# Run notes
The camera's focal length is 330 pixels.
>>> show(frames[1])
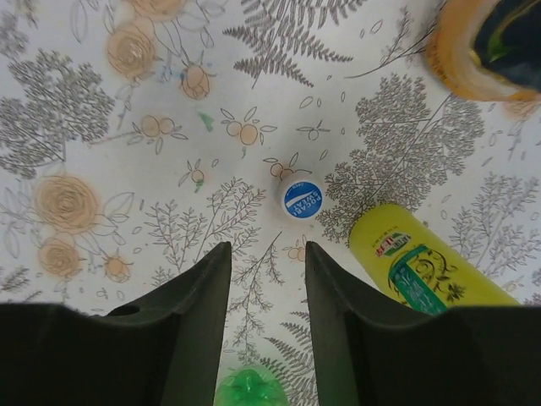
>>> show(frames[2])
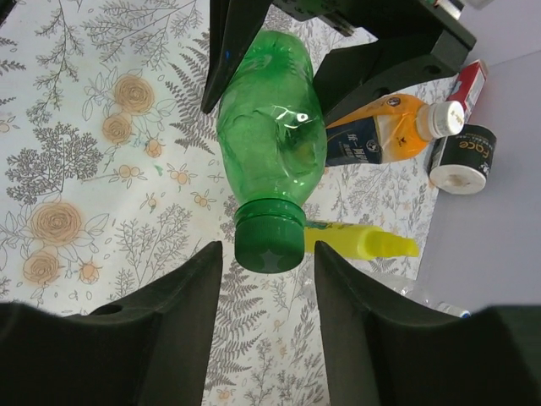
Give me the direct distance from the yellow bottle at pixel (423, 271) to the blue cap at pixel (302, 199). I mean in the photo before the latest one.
about 0.083 meters
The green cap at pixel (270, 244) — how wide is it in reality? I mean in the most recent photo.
about 0.029 meters
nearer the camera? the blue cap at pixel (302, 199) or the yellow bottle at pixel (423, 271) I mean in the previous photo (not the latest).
the yellow bottle
